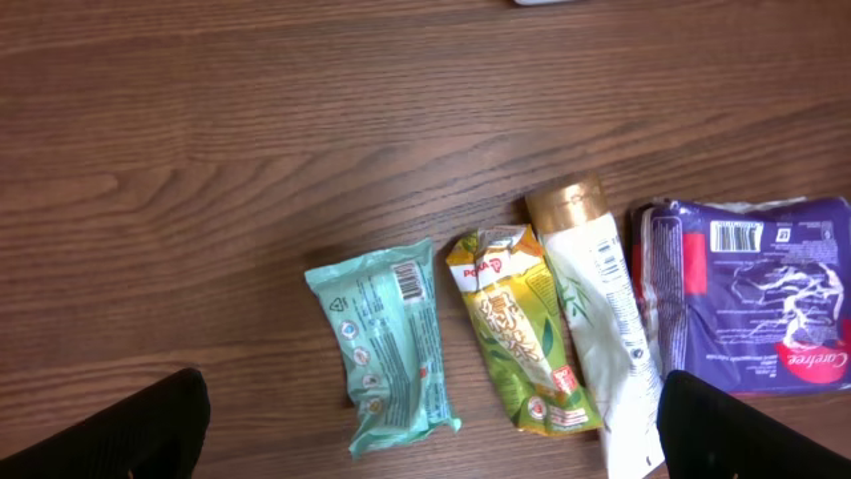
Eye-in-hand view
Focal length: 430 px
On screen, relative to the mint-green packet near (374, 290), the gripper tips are lower.
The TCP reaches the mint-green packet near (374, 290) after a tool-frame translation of 0.034 m to the left, 0.079 m down and 0.165 m forward.
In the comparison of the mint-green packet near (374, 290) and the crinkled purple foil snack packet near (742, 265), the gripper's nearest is the mint-green packet.
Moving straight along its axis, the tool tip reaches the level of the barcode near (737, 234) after 0.170 m.
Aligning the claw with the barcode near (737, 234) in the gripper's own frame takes 0.192 m to the right and 0.041 m down.
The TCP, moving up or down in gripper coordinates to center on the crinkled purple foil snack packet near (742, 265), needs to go 0.058 m down.
